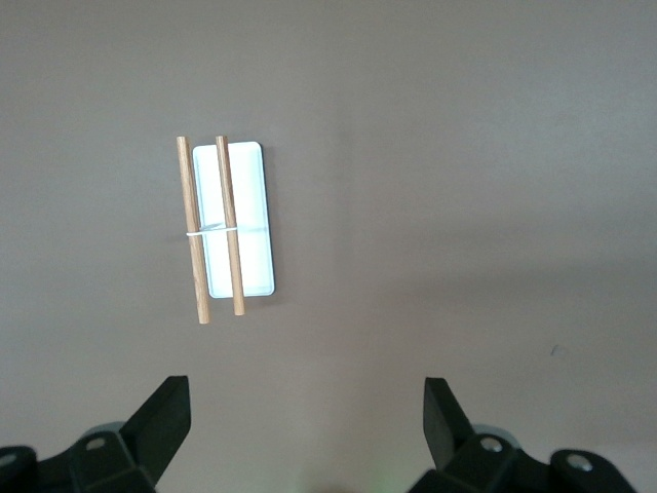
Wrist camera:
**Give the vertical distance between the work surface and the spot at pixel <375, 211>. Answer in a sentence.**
It's 0.0 cm up.

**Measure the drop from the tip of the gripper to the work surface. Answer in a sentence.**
The tips are 47.5 cm up.

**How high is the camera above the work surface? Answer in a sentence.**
The camera is at 62.9 cm.

